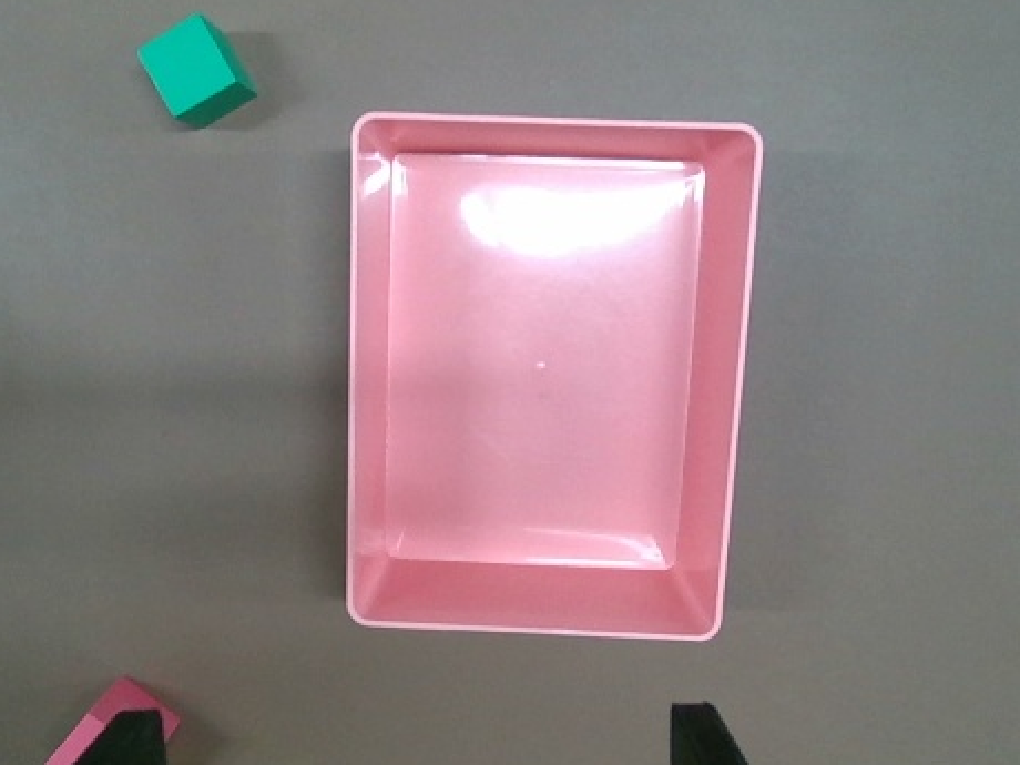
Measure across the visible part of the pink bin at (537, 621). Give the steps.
Physical size ≈ 32.6 cm
Edge pixels: (540, 630), (557, 121)
Size in the image = √((557 - 540)² + (630 - 121)²) = 509 px
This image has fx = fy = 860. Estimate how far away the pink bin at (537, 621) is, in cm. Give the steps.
Distance = focal length × physical size / size in the image = 860 × 32.6 / 509 = 55.1 cm
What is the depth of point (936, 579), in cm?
63.6
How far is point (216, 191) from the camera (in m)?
0.609
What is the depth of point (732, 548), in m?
0.640
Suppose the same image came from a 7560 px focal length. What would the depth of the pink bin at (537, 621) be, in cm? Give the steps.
Distance = focal length × physical size / size in the image = 7560 × 32.6 / 509 = 484.2 cm
